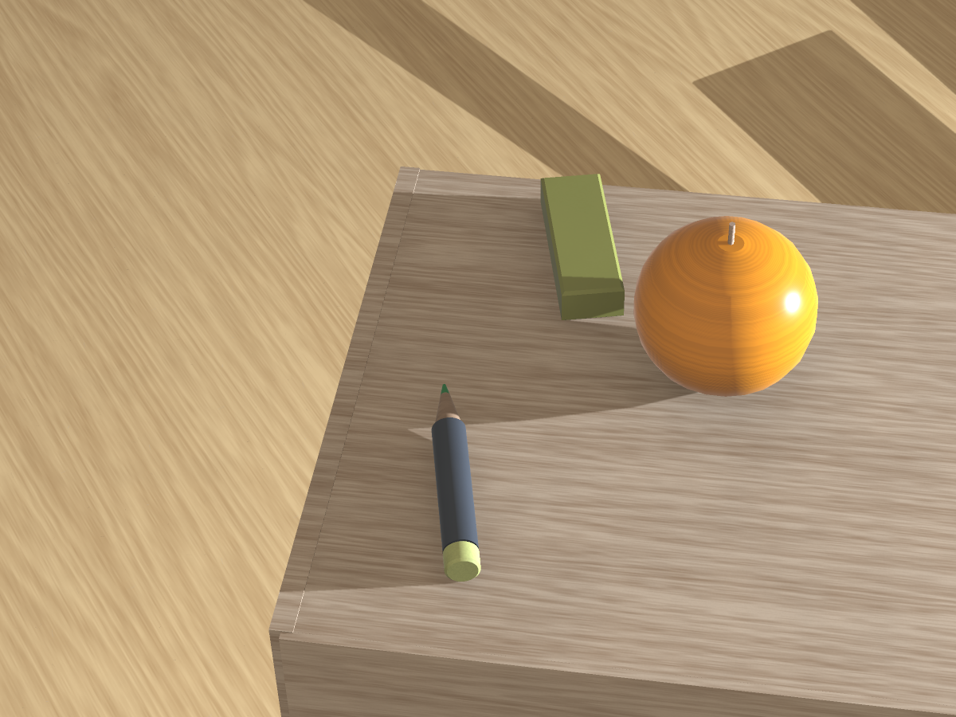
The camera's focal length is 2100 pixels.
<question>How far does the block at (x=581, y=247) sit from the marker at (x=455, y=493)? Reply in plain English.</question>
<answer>~6.1 inches</answer>
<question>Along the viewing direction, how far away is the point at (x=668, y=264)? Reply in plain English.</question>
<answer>Estimated at 33.9 inches.</answer>
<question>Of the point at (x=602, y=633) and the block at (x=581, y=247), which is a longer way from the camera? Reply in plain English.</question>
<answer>Farther: the block at (x=581, y=247)</answer>
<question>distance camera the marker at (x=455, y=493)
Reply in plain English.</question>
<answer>Somewhere near 33.1 inches.</answer>
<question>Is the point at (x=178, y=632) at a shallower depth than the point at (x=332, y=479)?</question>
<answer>no</answer>
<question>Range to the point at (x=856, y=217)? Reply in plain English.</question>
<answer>About 38.5 inches.</answer>
